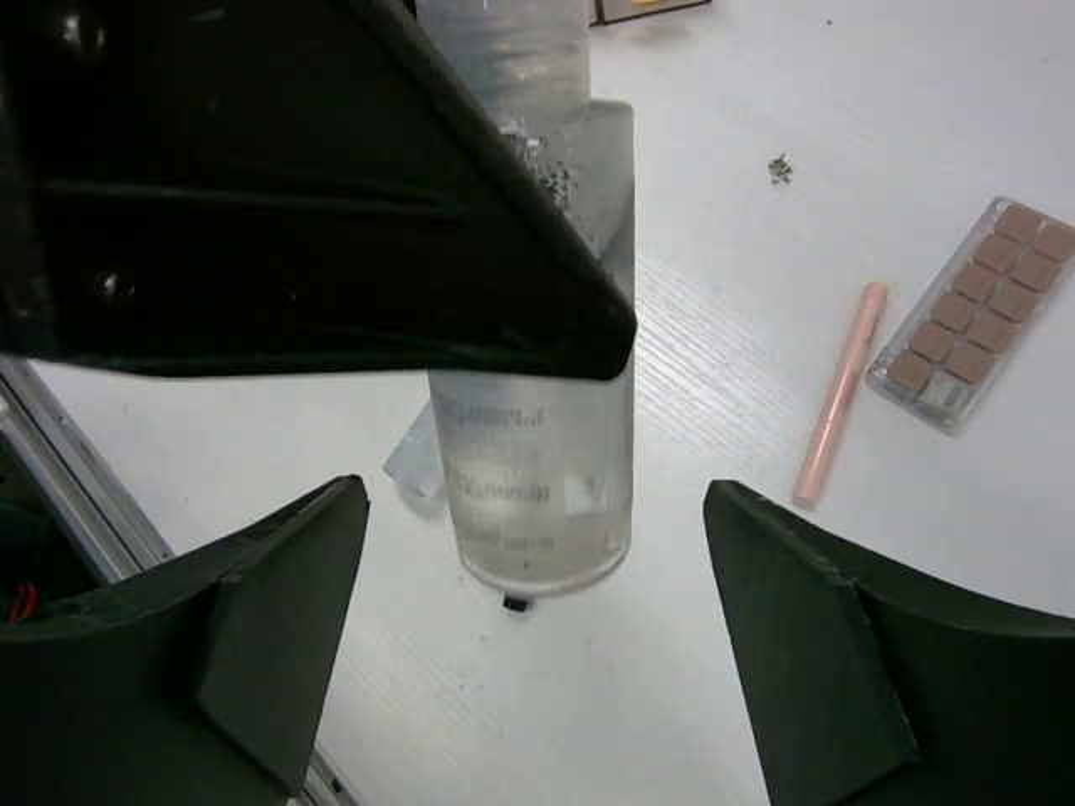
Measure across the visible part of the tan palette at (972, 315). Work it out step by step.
Physical size ≈ 13.2 cm
Opposite edges: (905, 407), (1046, 216)
Size in the image = √((1046 - 905)² + (407 - 216)²) = 237 px
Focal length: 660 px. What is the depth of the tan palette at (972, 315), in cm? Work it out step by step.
Distance = focal length · physical size / size in the image = 660 · 13.2 / 237 = 36.8 cm
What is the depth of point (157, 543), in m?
0.429
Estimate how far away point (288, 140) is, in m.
0.083
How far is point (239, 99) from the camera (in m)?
0.081
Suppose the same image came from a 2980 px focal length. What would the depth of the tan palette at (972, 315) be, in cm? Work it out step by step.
Distance = focal length · physical size / size in the image = 2980 · 13.2 / 237 = 166.0 cm
